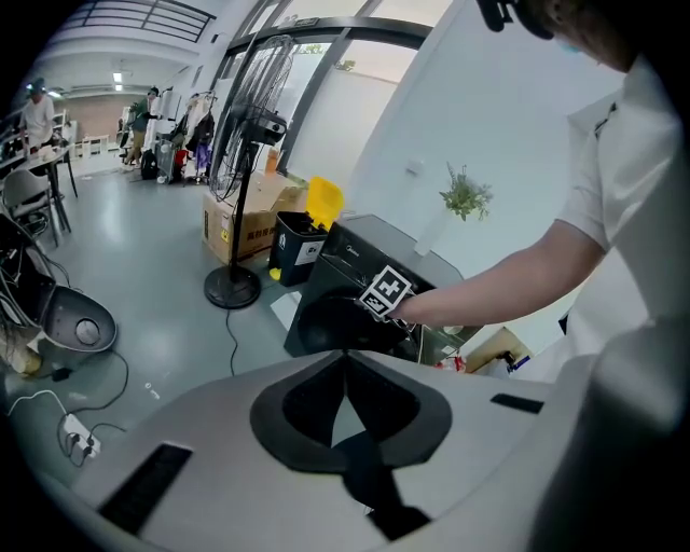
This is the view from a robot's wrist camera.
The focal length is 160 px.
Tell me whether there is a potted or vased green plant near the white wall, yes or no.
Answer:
Yes, there is.
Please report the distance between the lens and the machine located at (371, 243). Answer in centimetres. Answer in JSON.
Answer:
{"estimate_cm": 47.0}
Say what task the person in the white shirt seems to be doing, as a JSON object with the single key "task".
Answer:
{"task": "reaching toward a black appliance with a marker-tagged device at the hand, perhaps to open or load it"}
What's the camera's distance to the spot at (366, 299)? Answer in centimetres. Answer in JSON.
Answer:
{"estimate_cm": 34.2}
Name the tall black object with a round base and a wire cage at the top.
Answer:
a standing fan
